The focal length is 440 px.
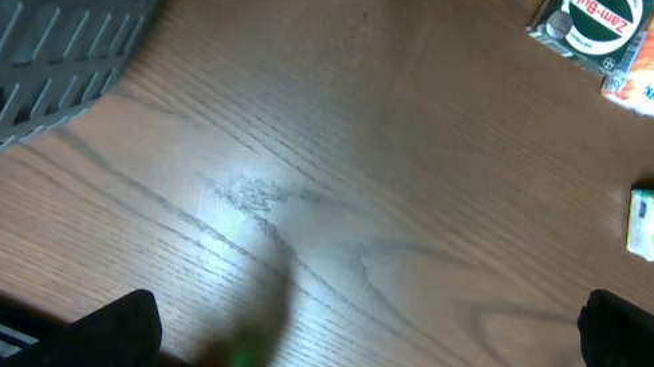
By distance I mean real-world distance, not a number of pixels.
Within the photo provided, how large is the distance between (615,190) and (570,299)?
98 mm

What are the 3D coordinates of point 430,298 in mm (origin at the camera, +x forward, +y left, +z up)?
(355, -86, -94)

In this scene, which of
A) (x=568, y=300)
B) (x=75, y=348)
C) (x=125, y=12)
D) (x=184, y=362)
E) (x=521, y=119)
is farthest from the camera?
(x=184, y=362)

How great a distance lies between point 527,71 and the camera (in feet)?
0.993

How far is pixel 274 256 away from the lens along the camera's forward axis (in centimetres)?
35.2

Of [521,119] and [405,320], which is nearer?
[521,119]

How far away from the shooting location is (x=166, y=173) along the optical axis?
1.110 ft

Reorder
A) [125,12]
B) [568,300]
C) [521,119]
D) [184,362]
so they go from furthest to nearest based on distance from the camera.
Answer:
[184,362] > [568,300] > [521,119] > [125,12]

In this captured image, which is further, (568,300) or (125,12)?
(568,300)

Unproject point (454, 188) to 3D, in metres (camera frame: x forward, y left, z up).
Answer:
(0.329, -0.099, -0.004)

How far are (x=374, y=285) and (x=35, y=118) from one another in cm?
25.2

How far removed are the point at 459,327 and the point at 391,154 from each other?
16.0 centimetres

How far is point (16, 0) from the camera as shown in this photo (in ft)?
0.535

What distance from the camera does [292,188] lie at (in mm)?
336

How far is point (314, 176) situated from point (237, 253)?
88 millimetres

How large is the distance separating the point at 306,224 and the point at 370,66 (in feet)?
0.426

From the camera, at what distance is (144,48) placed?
0.315m

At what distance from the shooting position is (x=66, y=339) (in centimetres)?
7.9

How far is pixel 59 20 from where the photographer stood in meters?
0.197

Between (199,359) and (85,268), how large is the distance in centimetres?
11.8

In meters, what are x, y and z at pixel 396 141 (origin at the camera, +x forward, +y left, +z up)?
(0.322, -0.052, 0.032)

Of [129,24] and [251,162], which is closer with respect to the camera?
[129,24]

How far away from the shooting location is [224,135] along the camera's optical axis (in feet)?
1.077
